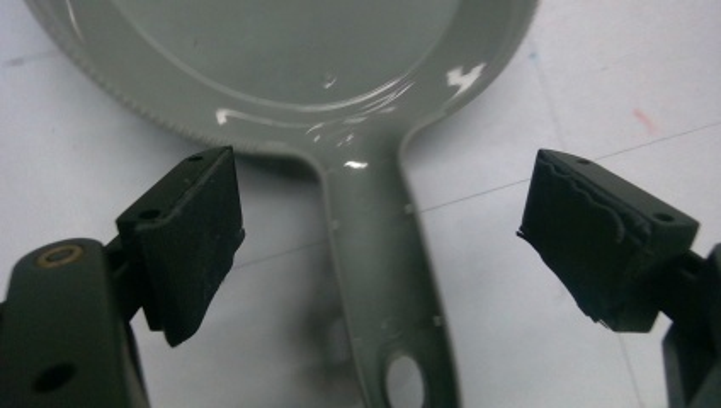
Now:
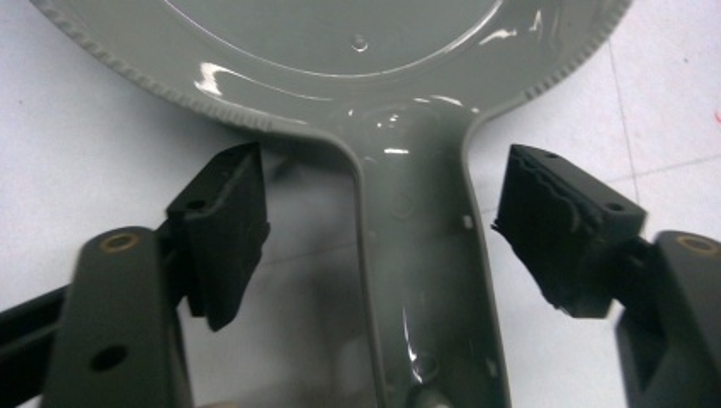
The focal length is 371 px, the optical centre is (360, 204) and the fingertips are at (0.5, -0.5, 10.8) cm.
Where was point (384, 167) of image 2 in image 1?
[345, 177]
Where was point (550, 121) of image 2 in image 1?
[491, 127]
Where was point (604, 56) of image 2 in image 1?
[532, 71]
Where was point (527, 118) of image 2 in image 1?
[470, 126]
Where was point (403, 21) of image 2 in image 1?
[360, 57]
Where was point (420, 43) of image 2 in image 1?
[377, 75]
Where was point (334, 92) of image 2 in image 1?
[308, 120]
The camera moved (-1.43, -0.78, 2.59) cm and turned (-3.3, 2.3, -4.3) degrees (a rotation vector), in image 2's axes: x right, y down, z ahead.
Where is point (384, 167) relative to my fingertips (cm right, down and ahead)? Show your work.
Match in image 1: (345, 177)
Lens distortion: small
Without the rotation = (345, 177) rotated by (3.3, -2.3, 4.3) degrees = (333, 154)
Disparity in x = 333 - 384 = -51 px
Pixels from centre = 333 - 360 = -27 px
Depth = (focal length * move right - pixels from centre * move ahead) / disparity = (371 * (-1.43) - (-27) * 2.59) / (-51) = (-530.53 - (-69.93)) / (-51) = -460.6 / (-51) = 9.0 cm
Right of the camera = (x - centre x) * depth / focal length = (384 - 360) * 9.0 / 371 = 0.6 cm
Down from the camera = (y - centre y) * depth / focal length = (167 - 204) * 9.0 / 371 = -0.9 cm
From the fingertips = (right, down, depth) - fingertips = (0.6, -0.9, 9.0) - (0.5, -0.5, 10.8) = (0.1, -0.4, -1.8) cm
Between the fingers? yes
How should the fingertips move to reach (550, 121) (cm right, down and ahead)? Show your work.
Match in image 1: (491, 127)
Lens distortion: small
Without the rotation = (491, 127) rotated by (3.3, -2.3, 4.3) degrees = (482, 115)
Disparity in x = 482 - 550 = -68 px
Pixels from centre = 482 - 360 = 122 px
Depth = (focal length * move right - pixels from centre * move ahead) / disparity = (371 * (-1.43) - 122 * 2.59) / (-68) = (-530.53 - 315.98) / (-68) = -846.51 / (-68) = 12.4 cm
Right of the camera = (x - centre x) * depth / focal length = (550 - 360) * 12.4 / 371 = 6.4 cm
Down from the camera = (y - centre y) * depth / focal length = (121 - 204) * 12.4 / 371 = -2.8 cm
From the fingertips = (right, down, depth) - fingertips = (6.4, -2.8, 12.4) - (0.5, -0.5, 10.8) = (5.9, -2.3, 1.6) cm
Between the fingers? no
